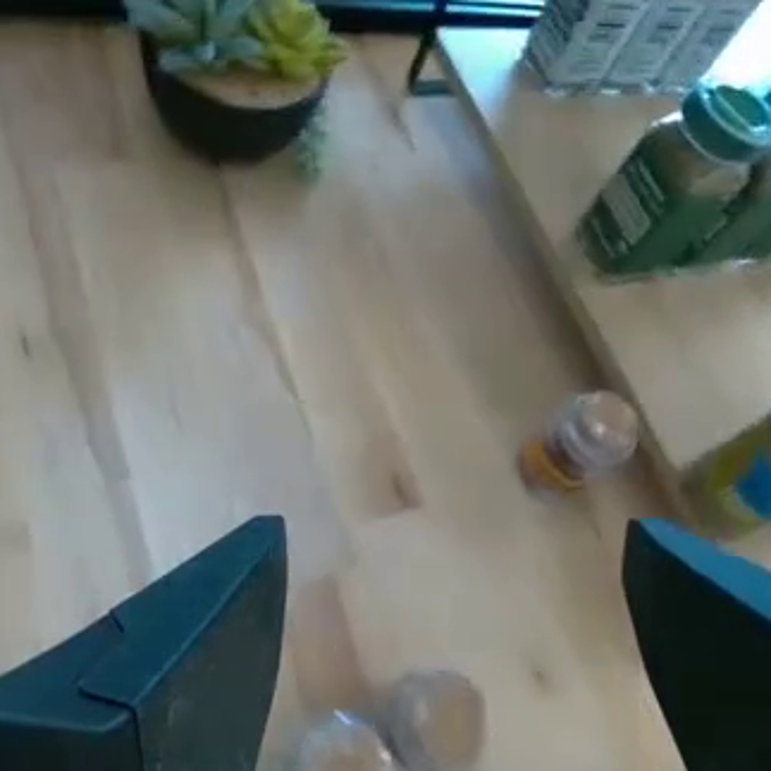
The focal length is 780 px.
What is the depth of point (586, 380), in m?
0.450
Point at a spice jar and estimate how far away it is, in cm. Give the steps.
Location: (683, 175)
Endpoints: (632, 149), (720, 216)
Size in pixels = sqrt((720 - 632)^2 + (216 - 149)^2) = 111 px
Physical size ≈ 5.5 cm
Depth = focal length * physical size / size in pixels = 780 * 5.5 / 111 = 38.6 cm
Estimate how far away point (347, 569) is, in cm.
35.2
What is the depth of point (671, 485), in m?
0.385
